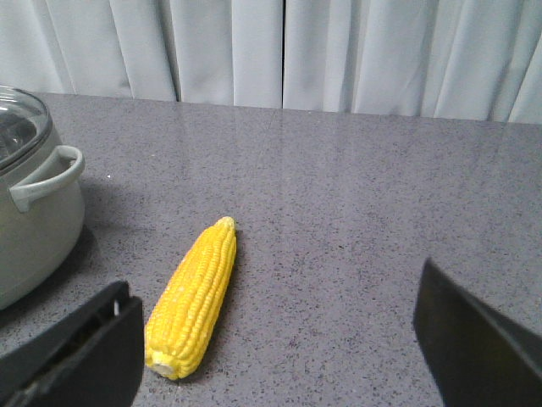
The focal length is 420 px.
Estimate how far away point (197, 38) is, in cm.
71.5
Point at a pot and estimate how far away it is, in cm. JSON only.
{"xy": [42, 205], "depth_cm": 36.1}
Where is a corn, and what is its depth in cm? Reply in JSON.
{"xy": [179, 326], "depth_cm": 31.6}
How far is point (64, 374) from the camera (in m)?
0.078
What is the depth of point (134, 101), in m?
0.783
